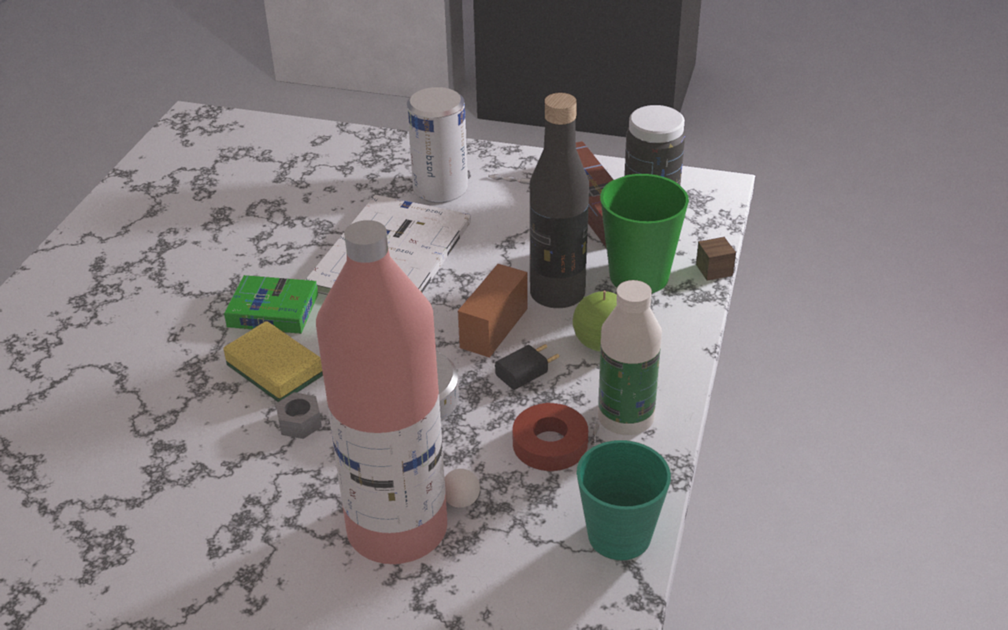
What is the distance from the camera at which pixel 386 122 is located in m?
3.346

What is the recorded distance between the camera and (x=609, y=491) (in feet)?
3.434

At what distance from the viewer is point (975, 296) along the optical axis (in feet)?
8.905

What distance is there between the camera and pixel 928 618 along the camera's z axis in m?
2.047

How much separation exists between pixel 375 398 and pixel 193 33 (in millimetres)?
3156

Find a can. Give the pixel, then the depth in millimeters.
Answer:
(438,144), 1386 millimeters

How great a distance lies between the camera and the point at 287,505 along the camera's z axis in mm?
1076

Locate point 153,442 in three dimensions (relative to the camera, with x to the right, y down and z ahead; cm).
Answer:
(-32.9, 12.0, 113.9)

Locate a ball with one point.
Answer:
(461, 487)

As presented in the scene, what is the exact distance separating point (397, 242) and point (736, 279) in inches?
61.23

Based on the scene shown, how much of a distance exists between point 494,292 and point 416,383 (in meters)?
0.331

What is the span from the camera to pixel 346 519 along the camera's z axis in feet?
3.363

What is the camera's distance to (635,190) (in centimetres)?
130.1

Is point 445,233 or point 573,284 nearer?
point 573,284

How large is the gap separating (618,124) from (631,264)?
6.665ft

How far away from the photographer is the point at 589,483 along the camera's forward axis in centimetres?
102.6

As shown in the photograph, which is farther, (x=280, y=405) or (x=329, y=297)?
(x=280, y=405)

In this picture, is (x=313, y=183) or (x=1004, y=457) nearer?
(x=313, y=183)

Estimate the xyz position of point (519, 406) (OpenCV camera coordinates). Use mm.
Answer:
(15, 88, 1169)
